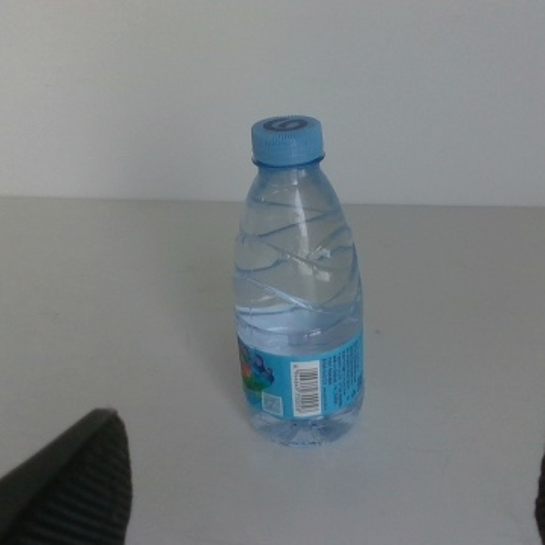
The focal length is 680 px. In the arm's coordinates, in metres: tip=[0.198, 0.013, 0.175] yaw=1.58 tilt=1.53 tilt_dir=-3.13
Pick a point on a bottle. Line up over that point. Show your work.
Bottle: pixel (298, 288)
Spot straight below the gripper: below the image
Gap right in the image ≈ -0.011 m
Gap up in the image ≈ 0.194 m
Image right, in the arm's axes = (cos(yaw), sin(yaw)) = (cos(1.58), sin(1.58)) = (-0.009, 1.000)
Image up, in the arm's axes = (-sin(yaw), cos(yaw)) = (-1.000, -0.009)
Move = gap right × image right + gap up × image up = -0.011 × (-0.009, 1.000) + 0.194 × (-1.000, -0.009) = (-0.194, -0.013) m
Target = tip + move = (0.198, 0.013) + (-0.194, -0.013) = (0.004, 0.000) m
Length of the move = √((-0.194)² + (-0.013)²) = 0.194 m
Lined up to begin with (within 0.02 m)? 0.194 ≥ 0.02, so no
